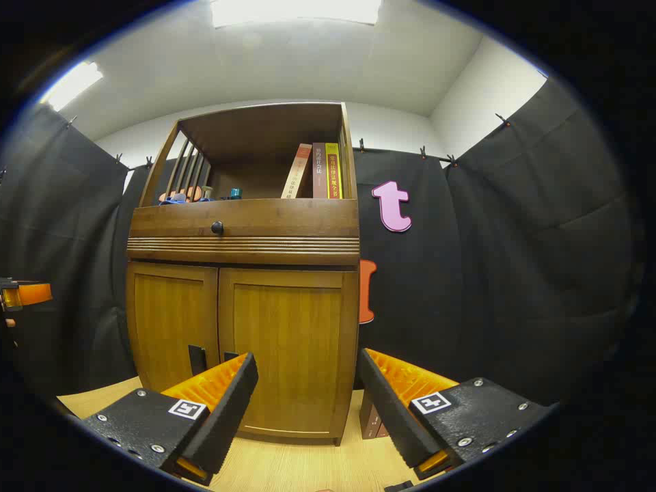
> please estimate depth for the wooden shoe cabinet located at column 242, row 342
In cm, please. Format: JSON
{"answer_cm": 38.7}
> How far does pixel column 452, row 152 lie from the point of view of this shot, in cm? Format: JSON
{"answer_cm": 177.4}
> camera to pixel column 485, row 288 distance pls
In cm, please. Format: JSON
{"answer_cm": 82.6}
> Is pixel column 385, row 225 or pixel column 197, row 214 the nearer one? Format: JSON
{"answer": "pixel column 197, row 214"}
